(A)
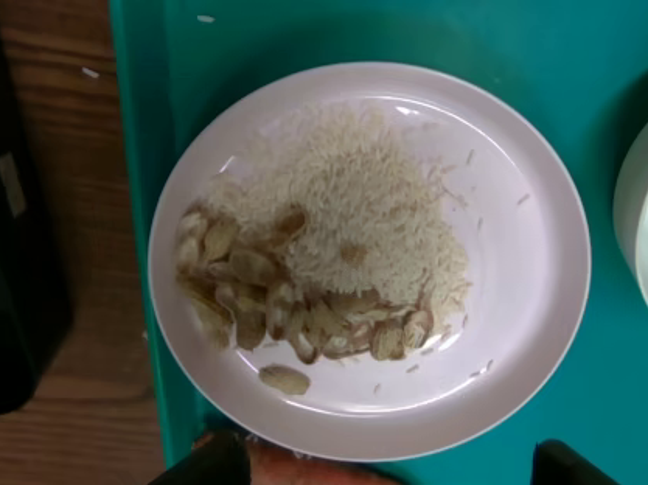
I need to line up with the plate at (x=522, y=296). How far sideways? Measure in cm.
right 6.2 cm
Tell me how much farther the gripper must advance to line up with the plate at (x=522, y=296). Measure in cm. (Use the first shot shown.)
14.0 cm
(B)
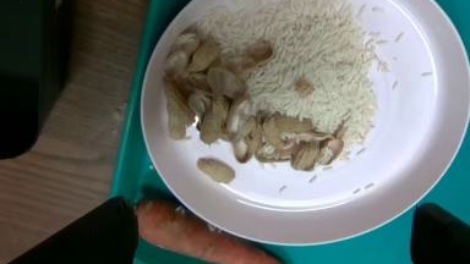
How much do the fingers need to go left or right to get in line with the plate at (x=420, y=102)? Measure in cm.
right 8.9 cm
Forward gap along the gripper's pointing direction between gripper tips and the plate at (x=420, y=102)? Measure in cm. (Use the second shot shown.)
14.0 cm
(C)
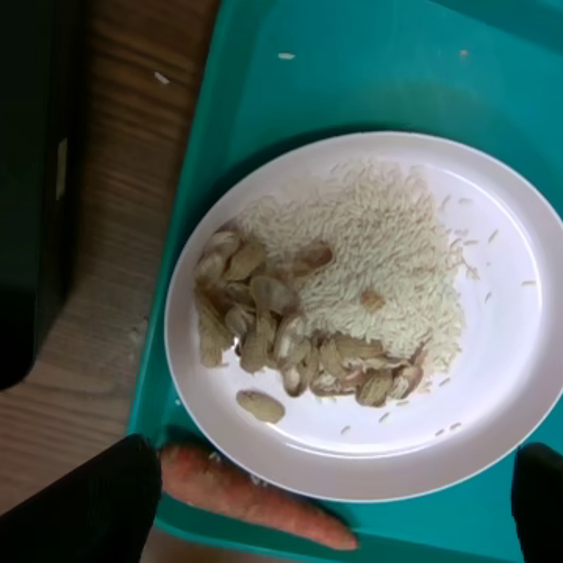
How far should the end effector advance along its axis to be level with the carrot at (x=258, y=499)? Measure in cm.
12.0 cm
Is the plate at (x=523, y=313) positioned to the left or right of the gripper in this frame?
right
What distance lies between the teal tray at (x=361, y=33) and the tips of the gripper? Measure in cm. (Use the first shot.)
16.1 cm
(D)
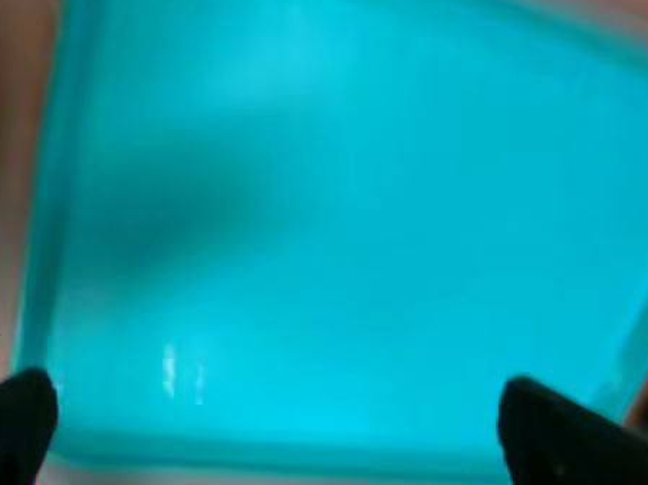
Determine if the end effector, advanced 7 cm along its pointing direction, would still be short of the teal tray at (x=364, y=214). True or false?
true
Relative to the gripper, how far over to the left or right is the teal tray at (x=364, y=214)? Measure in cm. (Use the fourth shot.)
right 4.8 cm
